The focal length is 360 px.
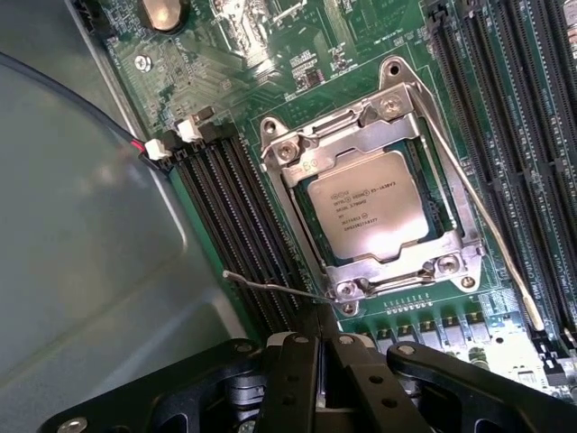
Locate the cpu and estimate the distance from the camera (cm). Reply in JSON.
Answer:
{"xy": [373, 203], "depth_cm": 14.9}

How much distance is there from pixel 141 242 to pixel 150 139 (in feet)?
0.18

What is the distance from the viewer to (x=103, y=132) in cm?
16.1

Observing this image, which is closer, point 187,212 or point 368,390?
point 368,390

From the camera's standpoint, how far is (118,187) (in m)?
0.16

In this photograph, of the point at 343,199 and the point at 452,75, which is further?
the point at 343,199

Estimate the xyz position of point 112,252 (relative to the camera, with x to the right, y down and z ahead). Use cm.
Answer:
(-7.3, 1.3, 14.6)

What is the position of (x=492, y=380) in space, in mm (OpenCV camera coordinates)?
(51, 40, 87)

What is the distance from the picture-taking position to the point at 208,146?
165 mm

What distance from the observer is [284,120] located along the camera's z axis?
0.519 feet

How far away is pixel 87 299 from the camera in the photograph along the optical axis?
0.430 feet

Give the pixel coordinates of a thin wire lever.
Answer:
(488,219)

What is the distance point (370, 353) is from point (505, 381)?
35 mm

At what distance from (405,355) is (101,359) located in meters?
0.11

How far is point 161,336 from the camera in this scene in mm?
157

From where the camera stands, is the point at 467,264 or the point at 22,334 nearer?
the point at 22,334

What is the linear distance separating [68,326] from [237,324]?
0.10 meters

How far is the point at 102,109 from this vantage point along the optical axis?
0.17m

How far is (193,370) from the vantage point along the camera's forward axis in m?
0.09
